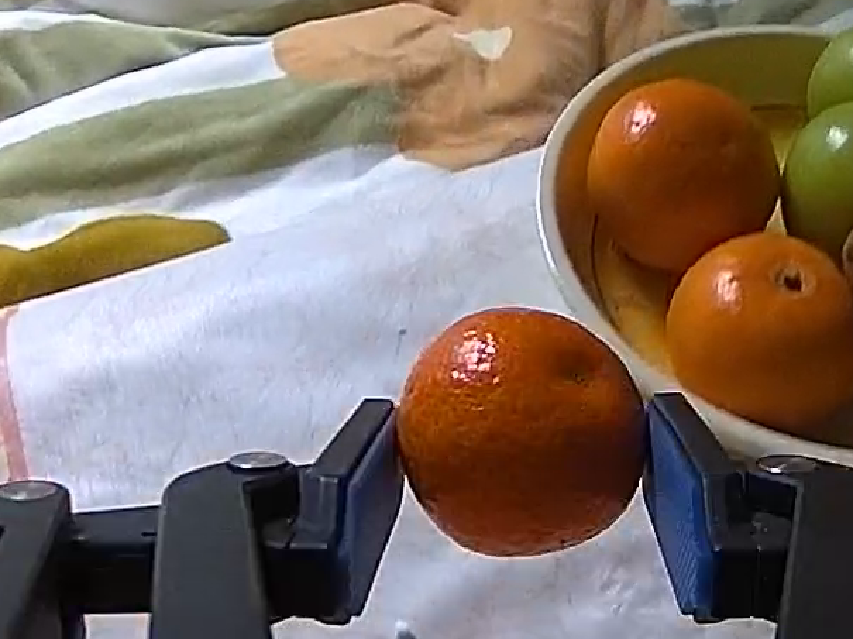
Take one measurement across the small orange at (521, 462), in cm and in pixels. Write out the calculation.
Actual size ≈ 3.4 cm
Endpoints: (521, 309), (521, 555)
Size in pixels = 555 - 309 = 246 px
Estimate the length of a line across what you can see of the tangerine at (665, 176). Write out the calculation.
Actual size ≈ 6.0 cm
Endpoints: (597, 214), (761, 124)
Size in pixels = √((761 - 597)² + (214 - 124)²) = 187 px
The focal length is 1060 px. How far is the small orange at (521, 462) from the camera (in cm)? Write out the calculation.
Distance from the camera = focal length · actual size / size in pixels = 1060 · 3.4 / 246 = 14.7 cm
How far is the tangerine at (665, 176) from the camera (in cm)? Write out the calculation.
Distance from the camera = focal length · actual size / size in pixels = 1060 · 6.0 / 187 = 34.0 cm
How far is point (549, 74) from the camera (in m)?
0.71
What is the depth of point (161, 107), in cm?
66.3
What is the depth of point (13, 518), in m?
0.09
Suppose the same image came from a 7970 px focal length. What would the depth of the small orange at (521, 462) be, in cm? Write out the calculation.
Distance from the camera = focal length · actual size / size in pixels = 7970 · 3.4 / 246 = 110.2 cm
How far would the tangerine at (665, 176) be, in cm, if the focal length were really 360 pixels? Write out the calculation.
Distance from the camera = focal length · actual size / size in pixels = 360 · 6.0 / 187 = 11.6 cm
